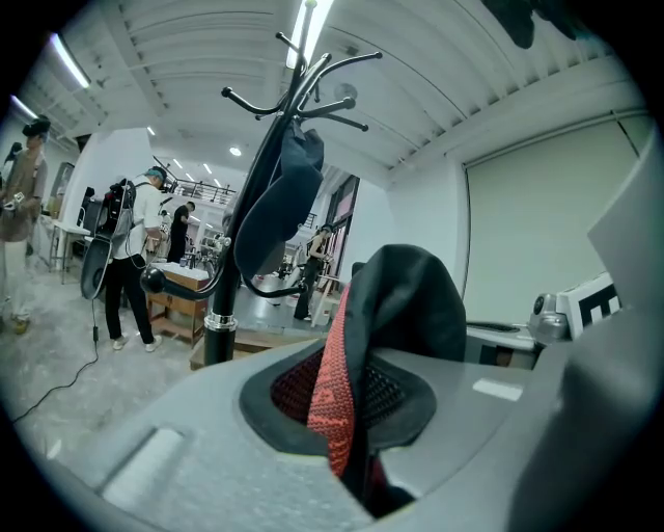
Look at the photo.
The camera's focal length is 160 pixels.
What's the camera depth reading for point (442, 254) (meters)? 1.31 m
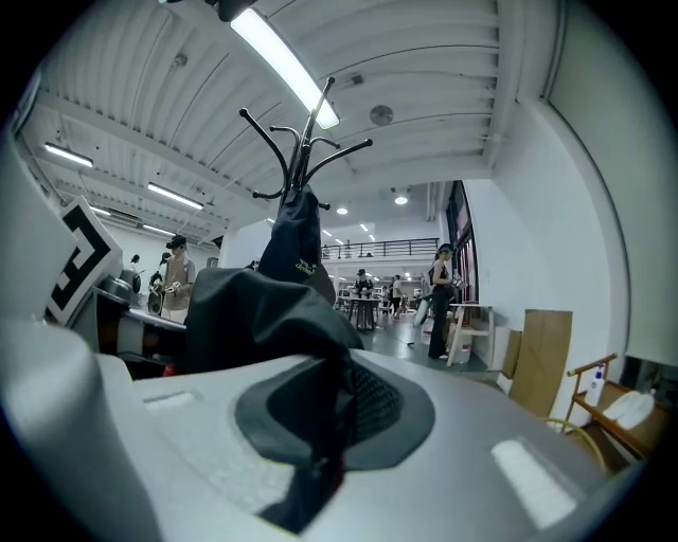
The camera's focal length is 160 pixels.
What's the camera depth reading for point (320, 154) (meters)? 1.83 m
